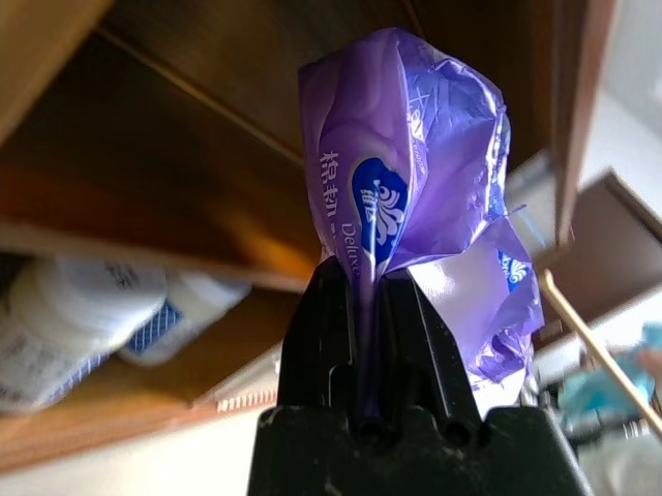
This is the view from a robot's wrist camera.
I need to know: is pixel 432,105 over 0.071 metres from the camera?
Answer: yes
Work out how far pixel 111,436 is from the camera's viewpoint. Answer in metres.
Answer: 0.235 metres
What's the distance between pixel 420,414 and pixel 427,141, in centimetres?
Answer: 7.3 centimetres
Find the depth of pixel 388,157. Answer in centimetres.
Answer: 9.4 centimetres
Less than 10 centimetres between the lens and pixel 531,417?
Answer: yes
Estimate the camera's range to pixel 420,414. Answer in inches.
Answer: 2.4 inches
